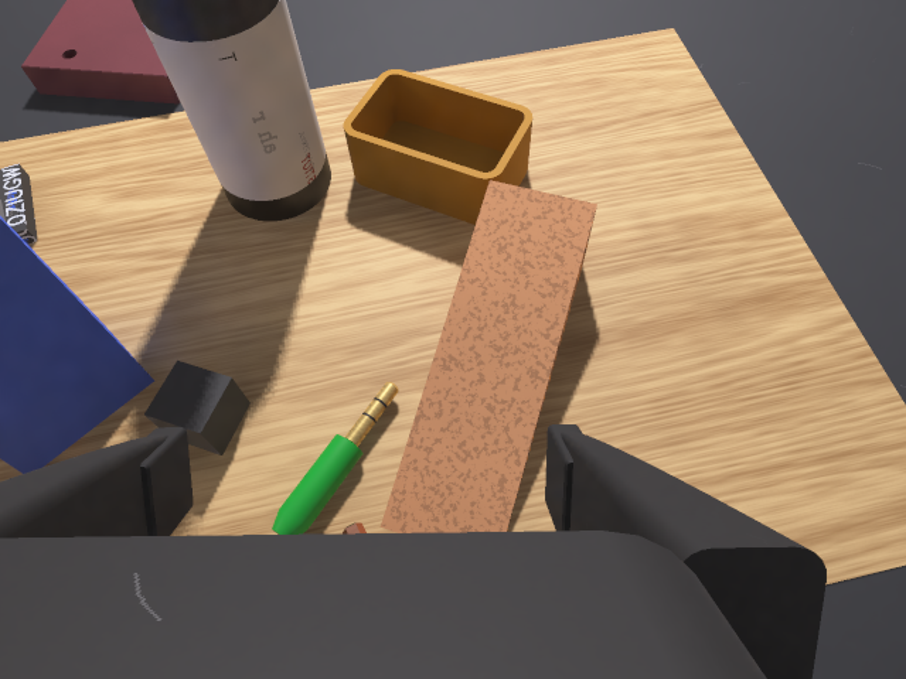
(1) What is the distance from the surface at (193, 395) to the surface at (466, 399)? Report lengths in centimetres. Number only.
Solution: 10.4
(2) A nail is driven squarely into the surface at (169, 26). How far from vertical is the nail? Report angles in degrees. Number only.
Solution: 90
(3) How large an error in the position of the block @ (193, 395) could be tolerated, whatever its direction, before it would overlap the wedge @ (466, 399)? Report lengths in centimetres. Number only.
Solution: 7.0
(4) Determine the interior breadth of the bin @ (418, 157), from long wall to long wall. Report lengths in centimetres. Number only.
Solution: 4.3
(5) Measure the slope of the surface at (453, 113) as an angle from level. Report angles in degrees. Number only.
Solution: 90
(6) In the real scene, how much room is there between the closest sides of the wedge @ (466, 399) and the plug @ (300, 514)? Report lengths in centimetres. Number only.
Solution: 1.2
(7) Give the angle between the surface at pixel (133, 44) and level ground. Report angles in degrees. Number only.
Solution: 0
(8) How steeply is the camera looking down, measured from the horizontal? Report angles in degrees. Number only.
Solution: 60
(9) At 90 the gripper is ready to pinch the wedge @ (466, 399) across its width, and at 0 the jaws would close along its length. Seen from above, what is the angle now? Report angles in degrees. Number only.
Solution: 71
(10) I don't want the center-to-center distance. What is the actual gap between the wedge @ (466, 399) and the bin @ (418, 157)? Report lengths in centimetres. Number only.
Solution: 1.0
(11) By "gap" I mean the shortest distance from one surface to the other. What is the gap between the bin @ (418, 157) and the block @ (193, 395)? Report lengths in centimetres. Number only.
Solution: 12.4
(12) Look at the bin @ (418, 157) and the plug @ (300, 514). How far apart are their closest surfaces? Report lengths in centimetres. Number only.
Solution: 9.4
